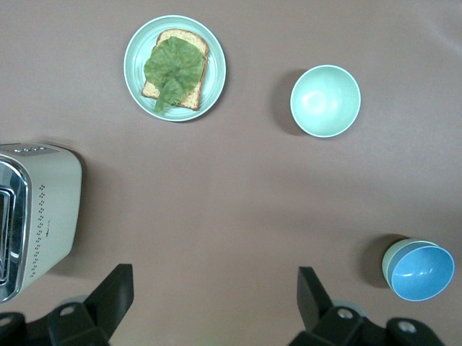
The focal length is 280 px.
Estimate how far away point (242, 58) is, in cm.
56.6
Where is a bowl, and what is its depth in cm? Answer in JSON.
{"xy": [326, 95], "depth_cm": 57.0}
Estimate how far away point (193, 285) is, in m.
0.65
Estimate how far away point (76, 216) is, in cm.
58.8
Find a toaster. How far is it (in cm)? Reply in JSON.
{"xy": [40, 174], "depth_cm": 45.4}
